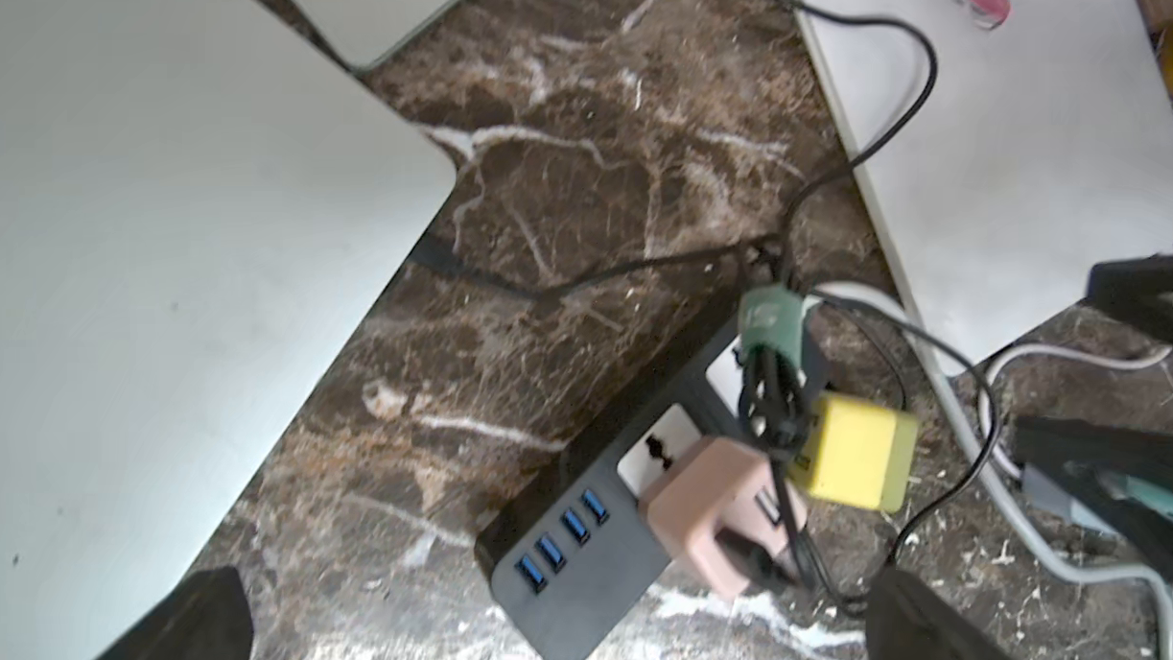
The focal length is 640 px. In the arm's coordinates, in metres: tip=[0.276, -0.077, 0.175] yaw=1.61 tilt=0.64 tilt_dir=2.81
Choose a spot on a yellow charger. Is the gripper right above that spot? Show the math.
Yellow charger: pixel (849, 465)
Going straight down, the gripper lands at: (441, 429)
Offset right in the image ≈ 0.167 m
Offset up in the image ≈ -0.017 m
Image right, in the arm's axes = (cos(yaw), sin(yaw)) = (cos(1.61), sin(1.61)) = (-0.039, 0.999)
Image up, in the arm's axes = (-sin(yaw), cos(yaw)) = (-0.999, -0.039)
Move = offset right × image right + offset up × image up = 0.167 × (-0.039, 0.999) + (-0.017) × (-0.999, -0.039) = (0.010, 0.167) m
Target = tip + move = (0.276, -0.077) + (0.010, 0.167) = (0.286, 0.090) m
Length of the move = √(0.010² + 0.167²) = 0.167 m
Lined up (within 0.02 m)? 0.167 ≥ 0.02, so no
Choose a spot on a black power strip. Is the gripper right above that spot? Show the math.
Black power strip: pixel (568, 549)
Going straight down, the gripper lands at: (441, 429)
Offset right in the image ≈ 0.044 m
Offset up in the image ≈ -0.037 m
Image right, in the arm's axes = (cos(yaw), sin(yaw)) = (cos(1.61), sin(1.61)) = (-0.039, 0.999)
Image up, in the arm's axes = (-sin(yaw), cos(yaw)) = (-0.999, -0.039)
Move = offset right × image right + offset up × image up = 0.044 × (-0.039, 0.999) + (-0.037) × (-0.999, -0.039) = (0.035, 0.045) m
Target = tip + move = (0.276, -0.077) + (0.035, 0.045) = (0.311, -0.032) m
Length of the move = √(0.035² + 0.045²) = 0.057 m
Lined up (within 0.02 m)? 0.057 ≥ 0.02, so no
